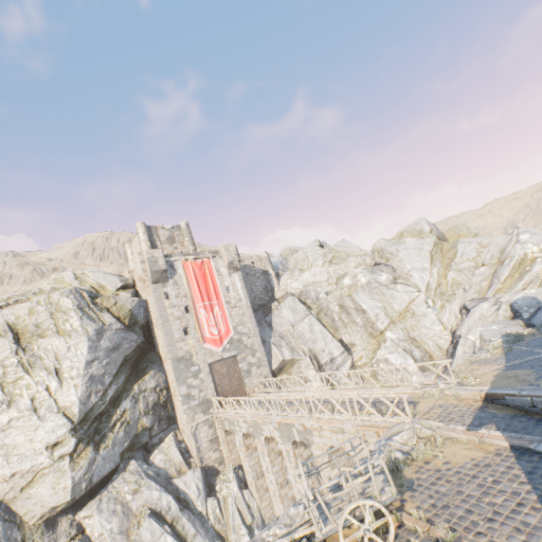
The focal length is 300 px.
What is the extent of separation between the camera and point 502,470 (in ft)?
24.6

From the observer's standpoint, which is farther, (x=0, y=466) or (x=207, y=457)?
(x=207, y=457)

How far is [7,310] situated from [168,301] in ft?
36.6

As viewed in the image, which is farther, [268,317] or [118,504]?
[268,317]

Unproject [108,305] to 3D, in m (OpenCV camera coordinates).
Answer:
(-13.68, 3.01, 25.90)

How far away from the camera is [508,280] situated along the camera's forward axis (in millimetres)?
25156

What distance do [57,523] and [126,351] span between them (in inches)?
425

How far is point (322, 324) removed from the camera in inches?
1311

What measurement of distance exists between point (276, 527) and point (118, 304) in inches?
906

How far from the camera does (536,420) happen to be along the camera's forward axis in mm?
10240

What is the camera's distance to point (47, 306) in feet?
75.6

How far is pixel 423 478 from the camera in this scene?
8206 mm

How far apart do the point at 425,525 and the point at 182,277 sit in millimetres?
24706

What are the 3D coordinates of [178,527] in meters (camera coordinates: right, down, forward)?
(-5.96, 16.64, 19.10)

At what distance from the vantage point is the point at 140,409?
23.1 meters

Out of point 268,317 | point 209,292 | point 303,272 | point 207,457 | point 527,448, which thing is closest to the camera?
point 527,448

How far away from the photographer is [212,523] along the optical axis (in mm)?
20380

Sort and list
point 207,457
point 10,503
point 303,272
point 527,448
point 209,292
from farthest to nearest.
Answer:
1. point 303,272
2. point 209,292
3. point 207,457
4. point 10,503
5. point 527,448

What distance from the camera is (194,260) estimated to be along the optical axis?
28648 millimetres

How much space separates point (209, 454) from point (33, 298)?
19.8m

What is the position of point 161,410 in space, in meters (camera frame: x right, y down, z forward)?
(-8.85, 11.42, 24.40)

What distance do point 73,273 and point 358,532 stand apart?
95.2 ft

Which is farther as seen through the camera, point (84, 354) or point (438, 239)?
point (438, 239)
